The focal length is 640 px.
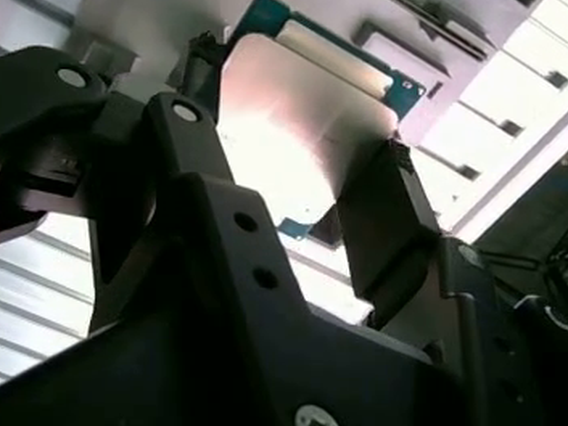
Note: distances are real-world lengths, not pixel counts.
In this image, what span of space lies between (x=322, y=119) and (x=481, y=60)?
230mm

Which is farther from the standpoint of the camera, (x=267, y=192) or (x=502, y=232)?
(x=502, y=232)

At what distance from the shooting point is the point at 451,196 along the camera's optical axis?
0.442 metres

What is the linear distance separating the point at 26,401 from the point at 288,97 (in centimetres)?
10.0

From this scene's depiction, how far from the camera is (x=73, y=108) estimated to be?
0.328 feet

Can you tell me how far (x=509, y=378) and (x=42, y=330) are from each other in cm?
46.8

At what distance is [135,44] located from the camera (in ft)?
1.157

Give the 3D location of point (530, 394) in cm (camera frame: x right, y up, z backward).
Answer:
(3.3, -2.4, -9.1)

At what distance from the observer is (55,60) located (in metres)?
0.107

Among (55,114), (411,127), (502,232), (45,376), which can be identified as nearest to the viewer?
(45,376)

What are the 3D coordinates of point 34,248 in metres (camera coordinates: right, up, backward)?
(-0.179, -0.025, -0.447)

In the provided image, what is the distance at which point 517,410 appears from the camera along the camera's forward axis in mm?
86

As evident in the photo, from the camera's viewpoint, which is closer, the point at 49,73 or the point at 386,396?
the point at 386,396

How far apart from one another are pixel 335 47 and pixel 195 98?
0.043 metres

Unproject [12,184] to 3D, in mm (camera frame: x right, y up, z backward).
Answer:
(-45, 5, -102)

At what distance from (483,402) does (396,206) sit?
0.062 meters

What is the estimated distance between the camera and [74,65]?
109 millimetres

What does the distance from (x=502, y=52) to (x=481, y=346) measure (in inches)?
12.70

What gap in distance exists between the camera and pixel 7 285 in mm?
466

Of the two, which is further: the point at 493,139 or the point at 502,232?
the point at 502,232

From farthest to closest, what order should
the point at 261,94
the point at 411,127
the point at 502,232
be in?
the point at 502,232 > the point at 411,127 > the point at 261,94

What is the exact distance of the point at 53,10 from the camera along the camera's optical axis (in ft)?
1.126

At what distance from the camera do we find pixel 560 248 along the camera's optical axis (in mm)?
1497
